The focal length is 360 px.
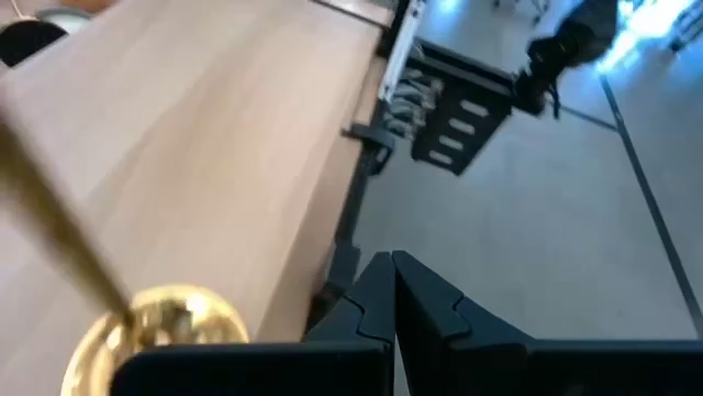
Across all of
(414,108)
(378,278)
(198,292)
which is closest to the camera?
(378,278)

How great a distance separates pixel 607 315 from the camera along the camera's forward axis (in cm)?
150.0

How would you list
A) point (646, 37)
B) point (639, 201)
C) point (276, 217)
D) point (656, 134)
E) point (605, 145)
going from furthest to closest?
point (646, 37) > point (656, 134) > point (605, 145) > point (639, 201) > point (276, 217)

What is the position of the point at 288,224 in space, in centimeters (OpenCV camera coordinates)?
(-3.7, 1.3, 19.9)

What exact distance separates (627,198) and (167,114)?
248.3 cm

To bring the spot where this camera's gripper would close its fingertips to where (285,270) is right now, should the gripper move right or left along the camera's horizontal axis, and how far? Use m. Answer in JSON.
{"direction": "left", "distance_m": 0.046}

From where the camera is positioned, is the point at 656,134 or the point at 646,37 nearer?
the point at 656,134

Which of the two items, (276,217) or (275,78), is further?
(275,78)

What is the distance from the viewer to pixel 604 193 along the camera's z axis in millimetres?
2003

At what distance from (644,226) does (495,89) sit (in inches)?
75.68

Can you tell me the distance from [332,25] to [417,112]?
0.37 metres

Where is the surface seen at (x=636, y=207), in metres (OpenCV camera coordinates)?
(1.615, 0.034, 2.009)

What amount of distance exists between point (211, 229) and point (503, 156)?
2000 mm

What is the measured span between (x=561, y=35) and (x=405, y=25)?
0.23 meters

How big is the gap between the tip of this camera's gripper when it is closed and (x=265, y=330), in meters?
0.09

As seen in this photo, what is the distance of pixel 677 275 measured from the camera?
1766mm

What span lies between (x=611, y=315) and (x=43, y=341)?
1.88m

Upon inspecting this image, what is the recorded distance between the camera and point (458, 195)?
1687 millimetres

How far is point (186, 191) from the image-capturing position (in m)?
0.19

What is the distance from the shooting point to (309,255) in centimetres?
34.8

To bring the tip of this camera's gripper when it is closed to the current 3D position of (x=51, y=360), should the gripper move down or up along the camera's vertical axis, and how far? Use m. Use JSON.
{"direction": "down", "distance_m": 0.042}

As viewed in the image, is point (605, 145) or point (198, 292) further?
point (605, 145)

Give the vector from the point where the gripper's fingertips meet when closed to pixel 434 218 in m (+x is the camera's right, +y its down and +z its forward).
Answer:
(0.344, 0.055, 1.458)

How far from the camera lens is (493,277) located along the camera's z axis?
1.46 meters

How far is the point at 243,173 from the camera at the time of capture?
21.2cm

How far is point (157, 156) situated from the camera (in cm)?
20.3

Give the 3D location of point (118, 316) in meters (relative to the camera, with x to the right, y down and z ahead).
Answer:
(-0.096, 0.047, 0.143)
